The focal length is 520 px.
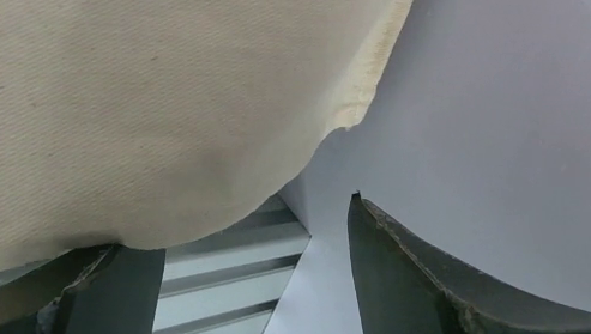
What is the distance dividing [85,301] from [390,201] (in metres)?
0.132

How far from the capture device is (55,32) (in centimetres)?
9.5

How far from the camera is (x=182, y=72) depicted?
0.365 feet

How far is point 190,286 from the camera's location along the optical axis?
20.2 centimetres

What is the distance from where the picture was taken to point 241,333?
0.247 meters

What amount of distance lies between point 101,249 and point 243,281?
12.2 cm

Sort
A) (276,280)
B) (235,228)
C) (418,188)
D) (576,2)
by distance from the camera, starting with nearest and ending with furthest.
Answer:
(576,2) → (418,188) → (235,228) → (276,280)

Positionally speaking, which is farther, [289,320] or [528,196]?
[289,320]

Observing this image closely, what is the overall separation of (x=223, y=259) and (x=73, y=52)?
0.395 feet

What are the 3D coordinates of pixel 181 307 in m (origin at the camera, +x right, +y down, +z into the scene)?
(-0.045, 0.056, 0.204)

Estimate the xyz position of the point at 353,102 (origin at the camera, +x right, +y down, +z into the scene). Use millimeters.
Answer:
(18, -21, 168)

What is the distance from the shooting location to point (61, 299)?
0.247 feet

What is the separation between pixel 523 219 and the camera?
0.156 metres

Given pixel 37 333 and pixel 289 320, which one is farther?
pixel 289 320

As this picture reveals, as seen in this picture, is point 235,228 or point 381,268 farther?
point 235,228

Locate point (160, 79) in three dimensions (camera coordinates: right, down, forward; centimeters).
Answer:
(-2.9, -1.9, 10.9)

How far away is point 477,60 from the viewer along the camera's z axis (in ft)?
0.533

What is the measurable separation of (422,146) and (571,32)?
0.187ft

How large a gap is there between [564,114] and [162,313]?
0.153 metres

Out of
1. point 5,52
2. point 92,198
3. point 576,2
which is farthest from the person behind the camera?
point 576,2

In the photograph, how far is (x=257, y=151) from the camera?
0.136 metres

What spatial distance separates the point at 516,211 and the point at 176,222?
0.099 metres

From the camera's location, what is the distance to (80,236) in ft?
0.383
